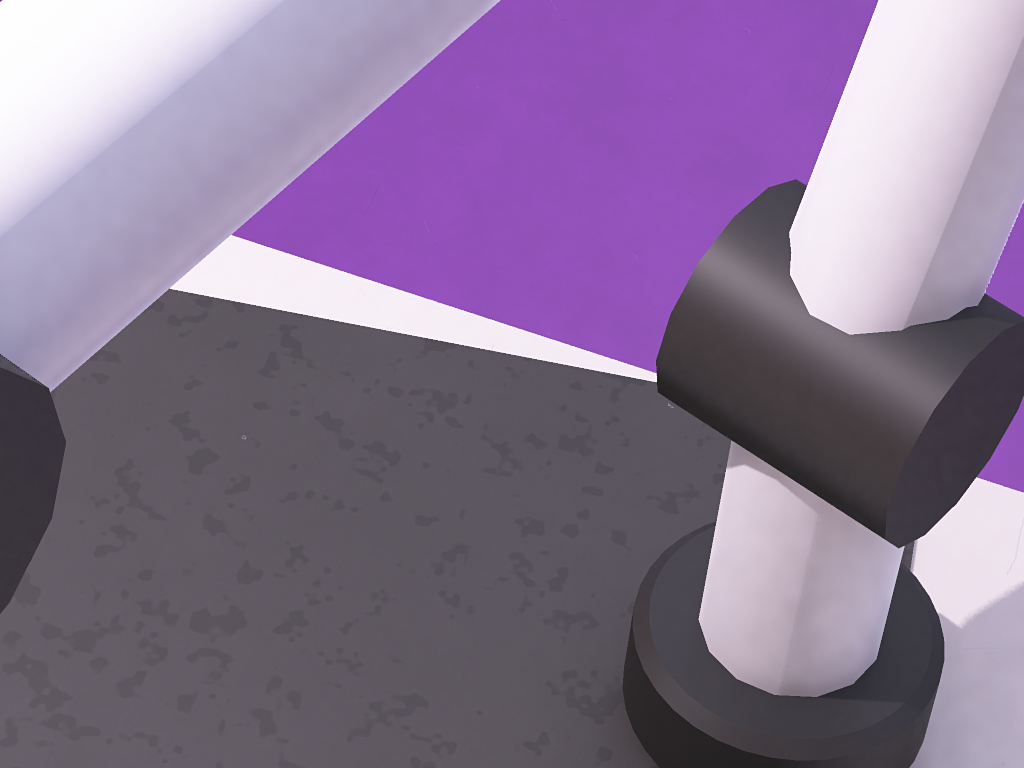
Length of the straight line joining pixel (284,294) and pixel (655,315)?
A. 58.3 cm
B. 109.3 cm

B

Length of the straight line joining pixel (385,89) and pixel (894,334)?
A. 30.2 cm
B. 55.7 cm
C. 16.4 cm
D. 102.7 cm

A

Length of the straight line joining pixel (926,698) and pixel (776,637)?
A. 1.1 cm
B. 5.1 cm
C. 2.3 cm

B

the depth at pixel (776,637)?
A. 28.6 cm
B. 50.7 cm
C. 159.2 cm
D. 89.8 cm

D

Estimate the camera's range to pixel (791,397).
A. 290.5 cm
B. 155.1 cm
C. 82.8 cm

C

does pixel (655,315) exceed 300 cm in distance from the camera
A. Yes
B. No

B

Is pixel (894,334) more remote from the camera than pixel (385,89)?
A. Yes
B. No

A

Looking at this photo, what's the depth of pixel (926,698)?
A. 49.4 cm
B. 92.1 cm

B

